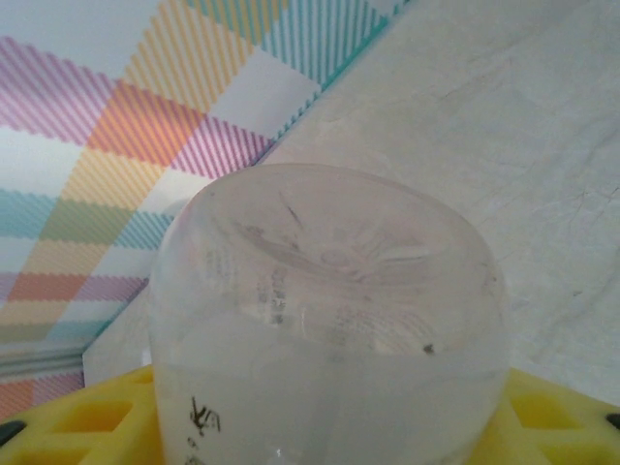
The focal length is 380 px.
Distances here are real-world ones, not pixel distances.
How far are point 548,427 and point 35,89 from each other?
390 millimetres

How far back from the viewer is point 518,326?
246mm

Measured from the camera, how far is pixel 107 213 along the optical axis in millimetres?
467

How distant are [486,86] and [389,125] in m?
0.081

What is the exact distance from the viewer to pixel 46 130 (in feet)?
1.127

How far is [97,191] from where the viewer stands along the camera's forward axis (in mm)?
431

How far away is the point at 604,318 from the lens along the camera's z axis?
217 mm

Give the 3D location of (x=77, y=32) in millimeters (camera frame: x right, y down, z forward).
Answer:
(-171, -152, 284)

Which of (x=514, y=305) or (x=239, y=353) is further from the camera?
(x=514, y=305)

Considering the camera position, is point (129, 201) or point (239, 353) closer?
point (239, 353)

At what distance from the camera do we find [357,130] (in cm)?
35.1

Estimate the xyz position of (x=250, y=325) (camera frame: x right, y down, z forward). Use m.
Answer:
(-0.009, 0.015, 0.061)

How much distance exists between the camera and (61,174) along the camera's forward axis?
1.290 feet

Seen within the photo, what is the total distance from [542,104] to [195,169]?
1.155 feet

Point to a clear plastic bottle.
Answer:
(329, 291)

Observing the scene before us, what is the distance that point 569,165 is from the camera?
0.236 m

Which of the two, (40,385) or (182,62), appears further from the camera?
(40,385)

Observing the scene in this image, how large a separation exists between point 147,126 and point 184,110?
4.0 centimetres
